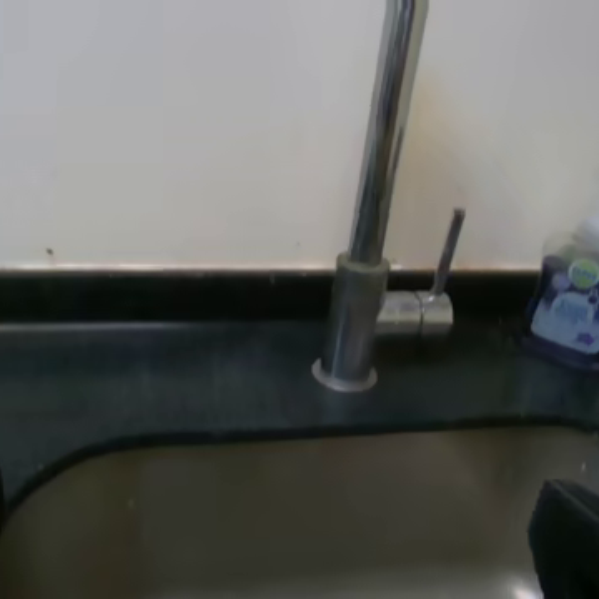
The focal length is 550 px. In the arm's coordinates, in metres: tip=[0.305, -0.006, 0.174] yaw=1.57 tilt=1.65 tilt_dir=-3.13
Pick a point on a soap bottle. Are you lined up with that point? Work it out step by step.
Soap bottle: pixel (588, 292)
Where the gripper would land if lowered straight down: below the picture
Error right in the picture ~ 0.214 m
Error up in the picture ~ 0.294 m
Picture right, in the arm's axes = (cos(yaw), sin(yaw)) = (cos(1.57), sin(1.57)) = (0.001, 1.000)
Picture up, in the arm's axes = (-sin(yaw), cos(yaw)) = (-1.000, 0.001)
Move = error right * picture right + error up * picture up = 0.214 * (0.001, 1.000) + 0.294 * (-1.000, 0.001) = (-0.294, 0.214) m
Target = tip + move = (0.305, -0.006) + (-0.294, 0.214) = (0.011, 0.208) m
Length of the move = sqrt((-0.294)**2 + 0.214**2) = 0.364 m
Lined up (within 0.02 m)? 0.364 >= 0.02, so no
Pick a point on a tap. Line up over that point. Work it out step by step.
Tap: pixel (378, 167)
Where the gripper would land if lowered straight down: below the picture
Error right in the picture ~ 0.045 m
Error up in the picture ~ 0.248 m
Picture right, in the arm's axes = (cos(yaw), sin(yaw)) = (cos(1.57), sin(1.57)) = (0.001, 1.000)
Picture up, in the arm's axes = (-sin(yaw), cos(yaw)) = (-1.000, 0.001)
Move = error right * picture right + error up * picture up = 0.045 * (0.001, 1.000) + 0.248 * (-1.000, 0.001) = (-0.248, 0.045) m
Target = tip + move = (0.305, -0.006) + (-0.248, 0.045) = (0.057, 0.039) m
Length of the move = sqrt((-0.248)**2 + 0.045**2) = 0.252 m
Lined up before moving (within 0.02 m)? 0.252 >= 0.02, so no
